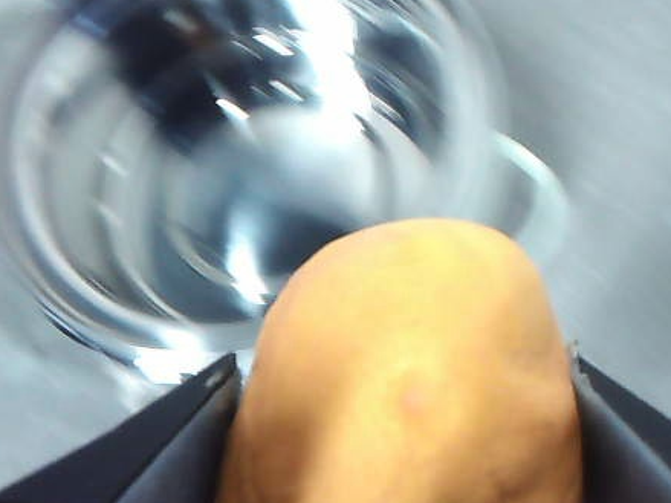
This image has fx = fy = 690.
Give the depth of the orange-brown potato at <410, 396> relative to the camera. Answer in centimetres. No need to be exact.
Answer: 9 cm
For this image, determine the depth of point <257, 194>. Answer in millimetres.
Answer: 440 mm
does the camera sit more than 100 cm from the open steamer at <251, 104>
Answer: nope
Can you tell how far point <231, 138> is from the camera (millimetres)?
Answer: 451 mm
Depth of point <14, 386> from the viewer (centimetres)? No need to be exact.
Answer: 44 cm
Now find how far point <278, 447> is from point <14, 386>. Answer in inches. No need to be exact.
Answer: 15 in
